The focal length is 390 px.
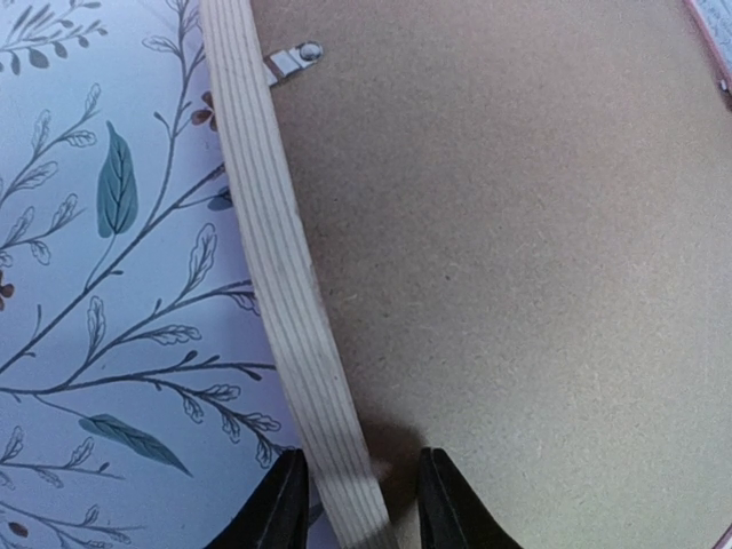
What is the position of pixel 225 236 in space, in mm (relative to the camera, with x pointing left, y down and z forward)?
(37, -9, 100)

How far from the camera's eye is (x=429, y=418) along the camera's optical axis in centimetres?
9.9

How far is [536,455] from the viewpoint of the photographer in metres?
0.102

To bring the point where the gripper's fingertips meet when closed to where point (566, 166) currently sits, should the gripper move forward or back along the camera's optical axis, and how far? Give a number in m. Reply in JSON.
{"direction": "forward", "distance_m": 0.020}

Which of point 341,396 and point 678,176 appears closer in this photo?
point 341,396

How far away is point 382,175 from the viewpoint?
104mm

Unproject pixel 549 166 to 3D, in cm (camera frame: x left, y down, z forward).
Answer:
(-6.0, -3.3, 11.2)

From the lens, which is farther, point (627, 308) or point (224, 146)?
point (627, 308)

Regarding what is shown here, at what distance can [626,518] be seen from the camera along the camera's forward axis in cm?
10.7

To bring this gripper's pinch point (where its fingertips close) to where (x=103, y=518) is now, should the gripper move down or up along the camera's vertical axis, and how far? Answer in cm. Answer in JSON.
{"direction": "down", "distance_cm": 2.3}

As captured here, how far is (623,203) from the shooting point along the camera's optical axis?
0.117 metres

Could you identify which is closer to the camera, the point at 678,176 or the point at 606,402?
the point at 606,402

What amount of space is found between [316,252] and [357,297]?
1.6cm

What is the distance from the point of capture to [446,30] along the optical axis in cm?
11.2

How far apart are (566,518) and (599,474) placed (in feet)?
0.063

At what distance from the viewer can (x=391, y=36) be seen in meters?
0.108

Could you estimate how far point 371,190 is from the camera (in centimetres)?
10.3

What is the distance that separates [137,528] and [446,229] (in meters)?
0.127

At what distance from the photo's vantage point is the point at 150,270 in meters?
0.094

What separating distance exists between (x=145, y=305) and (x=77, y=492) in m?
0.064

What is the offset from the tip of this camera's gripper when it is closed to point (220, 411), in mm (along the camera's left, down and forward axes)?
(38, -14, 1)

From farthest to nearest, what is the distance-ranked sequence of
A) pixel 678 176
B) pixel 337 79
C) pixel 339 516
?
pixel 678 176 > pixel 337 79 > pixel 339 516

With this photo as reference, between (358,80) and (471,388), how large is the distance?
0.306 feet

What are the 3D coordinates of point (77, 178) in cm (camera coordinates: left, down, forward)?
(8.3, -2.6, 9.1)

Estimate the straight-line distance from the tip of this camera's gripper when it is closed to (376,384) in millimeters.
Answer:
23

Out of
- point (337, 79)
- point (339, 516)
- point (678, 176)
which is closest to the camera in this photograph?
point (339, 516)

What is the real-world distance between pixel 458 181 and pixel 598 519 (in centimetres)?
13.1
